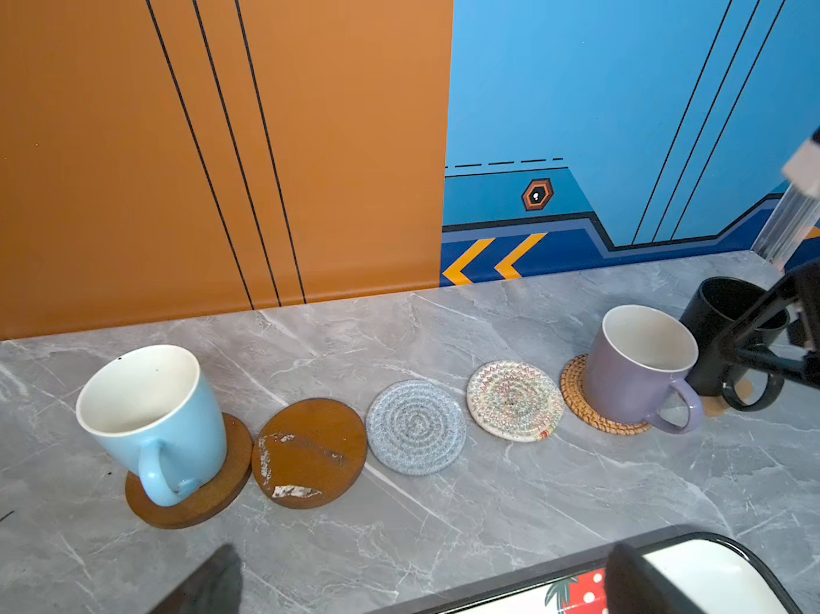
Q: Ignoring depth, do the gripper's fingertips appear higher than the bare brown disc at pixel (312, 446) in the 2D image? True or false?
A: False.
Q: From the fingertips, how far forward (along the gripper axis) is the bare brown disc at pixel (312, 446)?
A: 24.1 cm.
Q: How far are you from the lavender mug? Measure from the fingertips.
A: 41.6 cm.
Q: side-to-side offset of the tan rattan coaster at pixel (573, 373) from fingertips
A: 18.0 cm to the right.
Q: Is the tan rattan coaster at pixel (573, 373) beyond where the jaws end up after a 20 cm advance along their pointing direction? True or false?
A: True.
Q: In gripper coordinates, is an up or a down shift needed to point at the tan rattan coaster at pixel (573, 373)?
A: Down.
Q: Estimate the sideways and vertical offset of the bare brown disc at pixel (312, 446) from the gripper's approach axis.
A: 10.7 cm to the left; 16.8 cm down.
